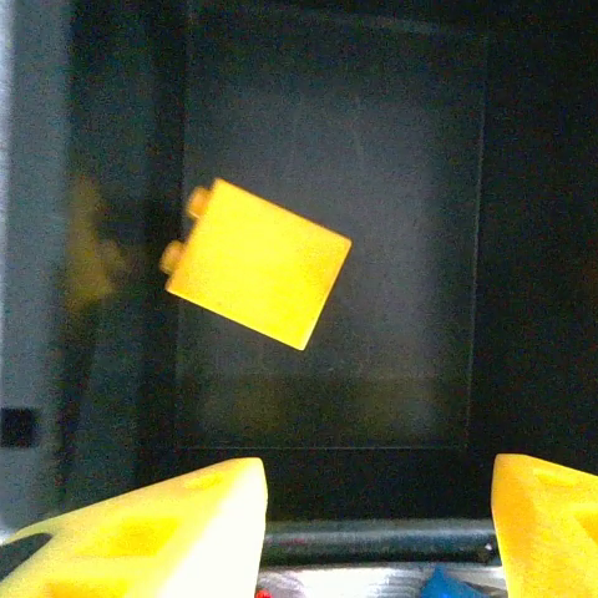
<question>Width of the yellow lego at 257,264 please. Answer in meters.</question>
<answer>0.038</answer>
